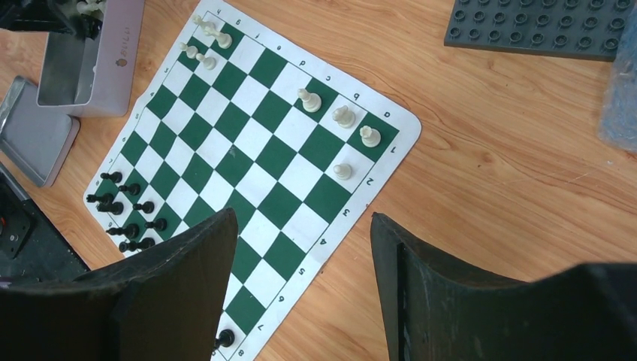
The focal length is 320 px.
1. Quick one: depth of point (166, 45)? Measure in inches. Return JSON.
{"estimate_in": 17.0}
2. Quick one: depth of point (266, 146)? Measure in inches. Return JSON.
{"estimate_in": 13.9}
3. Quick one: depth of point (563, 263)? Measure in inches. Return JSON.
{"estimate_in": 9.7}
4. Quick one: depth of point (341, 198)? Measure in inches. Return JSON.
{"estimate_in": 12.4}
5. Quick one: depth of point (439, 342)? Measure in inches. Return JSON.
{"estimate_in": 2.7}
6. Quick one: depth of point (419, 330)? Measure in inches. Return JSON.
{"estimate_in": 3.1}
